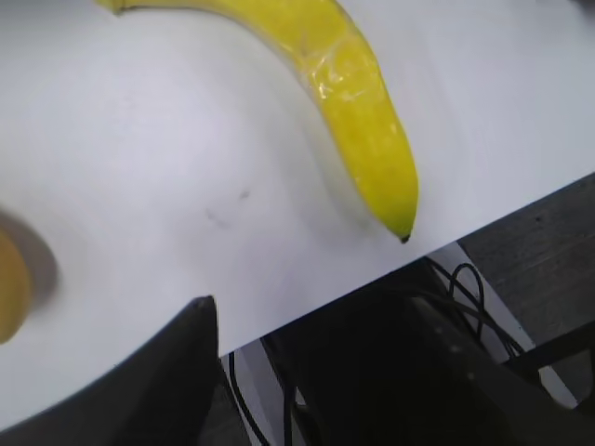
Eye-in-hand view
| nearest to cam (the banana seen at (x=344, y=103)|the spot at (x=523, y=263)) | The banana seen at (x=344, y=103). |
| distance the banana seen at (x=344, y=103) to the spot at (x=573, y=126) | 130 mm. |
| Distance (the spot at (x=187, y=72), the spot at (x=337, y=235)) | 109 mm. |
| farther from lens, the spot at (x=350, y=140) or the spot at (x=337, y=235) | The spot at (x=337, y=235). |
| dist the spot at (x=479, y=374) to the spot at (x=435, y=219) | 169 mm. |
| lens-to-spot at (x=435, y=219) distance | 244 mm. |
